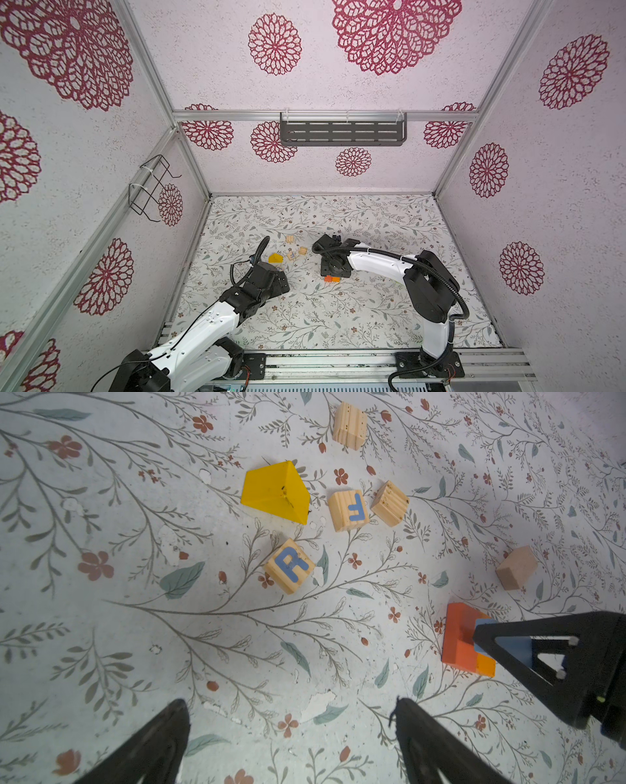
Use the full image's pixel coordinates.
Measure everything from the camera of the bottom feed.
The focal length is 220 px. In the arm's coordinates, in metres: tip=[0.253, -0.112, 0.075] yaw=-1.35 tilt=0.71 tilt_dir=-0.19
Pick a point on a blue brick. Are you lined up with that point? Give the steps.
Blue brick: at (514, 644)
Spot straight below the gripper: (260, 677)
Gap right in the picture ≈ 0.224 m
Gap up in the picture ≈ 0.018 m
Picture right, in the arm's axes = (cos(yaw), sin(yaw)) = (cos(-1.35), sin(-1.35)) = (0.219, -0.976)
Picture up, in the arm's axes = (-sin(yaw), cos(yaw)) = (0.976, 0.219)
Move = gap right * picture right + gap up * picture up = 0.224 * (0.219, -0.976) + 0.018 * (0.976, 0.219) = (0.067, -0.215) m
New position = tip + move = (0.253, -0.112) + (0.067, -0.215) = (0.320, -0.327) m
Distance to move = sqrt(0.067^2 + (-0.215)^2) = 0.225 m
Lined up (within 0.02 m)? 0.225 >= 0.02, so no
